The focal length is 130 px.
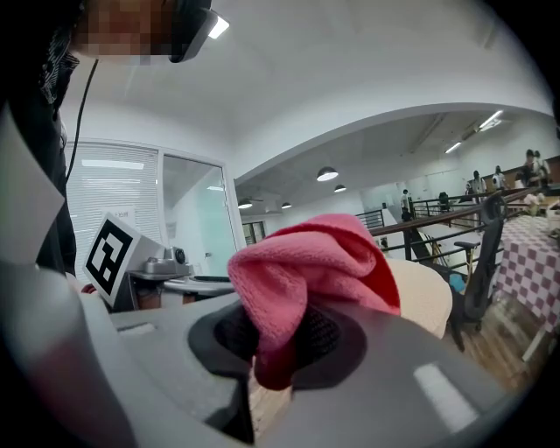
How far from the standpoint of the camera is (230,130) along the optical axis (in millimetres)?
2304

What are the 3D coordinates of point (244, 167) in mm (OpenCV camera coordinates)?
(-635, -950, 2157)

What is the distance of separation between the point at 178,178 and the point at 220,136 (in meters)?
1.224

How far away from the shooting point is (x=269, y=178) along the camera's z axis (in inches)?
235.35

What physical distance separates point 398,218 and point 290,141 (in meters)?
7.956

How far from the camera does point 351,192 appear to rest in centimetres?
713.3

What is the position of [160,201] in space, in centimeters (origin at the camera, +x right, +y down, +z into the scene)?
(-137.3, -23.3, 118.9)

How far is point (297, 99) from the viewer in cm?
162.5

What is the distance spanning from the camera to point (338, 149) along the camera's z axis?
4812 mm

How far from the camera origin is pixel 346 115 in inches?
50.42

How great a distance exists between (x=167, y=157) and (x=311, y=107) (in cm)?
209.5

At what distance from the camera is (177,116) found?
138.8 centimetres

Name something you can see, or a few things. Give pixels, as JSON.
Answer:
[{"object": "cloth", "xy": [311, 267]}]

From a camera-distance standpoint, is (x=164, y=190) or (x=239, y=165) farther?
(x=239, y=165)

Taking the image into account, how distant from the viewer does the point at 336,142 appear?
435.4cm

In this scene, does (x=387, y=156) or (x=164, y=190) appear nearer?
(x=164, y=190)

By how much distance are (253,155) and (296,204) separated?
6093 mm

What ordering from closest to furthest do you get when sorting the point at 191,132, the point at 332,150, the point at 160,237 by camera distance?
the point at 160,237 → the point at 191,132 → the point at 332,150
